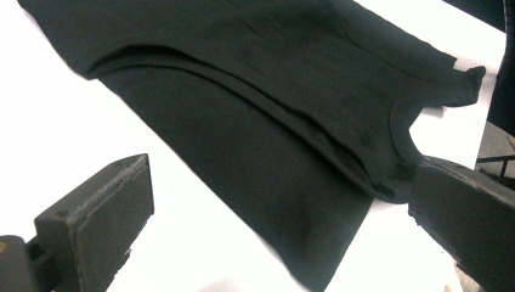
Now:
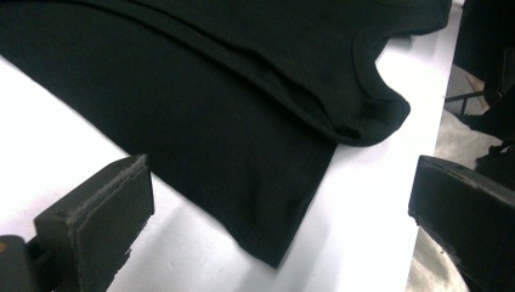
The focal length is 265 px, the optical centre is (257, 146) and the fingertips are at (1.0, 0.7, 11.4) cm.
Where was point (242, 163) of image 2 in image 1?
[296, 206]
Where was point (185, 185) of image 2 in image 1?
[252, 219]
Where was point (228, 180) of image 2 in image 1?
[285, 219]
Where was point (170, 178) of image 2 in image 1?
[241, 212]
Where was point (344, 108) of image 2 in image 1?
[381, 169]
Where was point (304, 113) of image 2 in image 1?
[347, 170]
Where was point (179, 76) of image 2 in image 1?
[249, 130]
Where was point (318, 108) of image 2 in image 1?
[359, 167]
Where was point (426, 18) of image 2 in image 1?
[458, 94]
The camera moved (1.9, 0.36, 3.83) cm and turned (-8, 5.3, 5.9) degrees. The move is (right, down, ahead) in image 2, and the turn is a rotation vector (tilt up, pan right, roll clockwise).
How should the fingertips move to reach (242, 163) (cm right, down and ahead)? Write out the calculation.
Same point in image 1: (296, 206)
Lens distortion: small
Without the rotation = (296, 206) rotated by (8, -5.3, -5.9) degrees = (275, 165)
Shift in x = 275 - 242 = 33 px
Pixels from centre = 275 - 257 = 18 px
Depth = (focal length * move right - pixels from centre * move ahead) / shift = (265 * 1.9 - 18 * 3.83) / 33 = (503.5 - 68.94) / 33 = 434.56 / 33 = 13.2 cm
Right of the camera = (x - centre x) * depth / focal length = (242 - 257) * 13.2 / 265 = -0.7 cm
Down from the camera = (y - centre y) * depth / focal length = (163 - 146) * 13.2 / 265 = 0.8 cm
Offset = (right, down, depth) - fingertips = (-0.7, 0.8, 13.2) - (1.0, 0.7, 11.4) = (-1.7, 0.1, 1.8) cm
Between the fingers? no
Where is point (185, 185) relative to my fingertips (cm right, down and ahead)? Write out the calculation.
Same point in image 1: (252, 219)
Lens distortion: small
Without the rotation = (252, 219) rotated by (8, -5.3, -5.9) degrees = (233, 182)
Shift in x = 233 - 185 = 48 px
Pixels from centre = 233 - 257 = -24 px
Depth = (focal length * move right - pixels from centre * move ahead) / shift = (265 * 1.9 - (-24) * 3.83) / 48 = (503.5 - (-91.92)) / 48 = 595.42 / 48 = 12.4 cm
Right of the camera = (x - centre x) * depth / focal length = (185 - 257) * 12.4 / 265 = -3.4 cm
Down from the camera = (y - centre y) * depth / focal length = (185 - 146) * 12.4 / 265 = 1.8 cm
Offset = (right, down, depth) - fingertips = (-3.4, 1.8, 12.4) - (1.0, 0.7, 11.4) = (-4.4, 1.1, 1.0) cm
Between the fingers? maybe
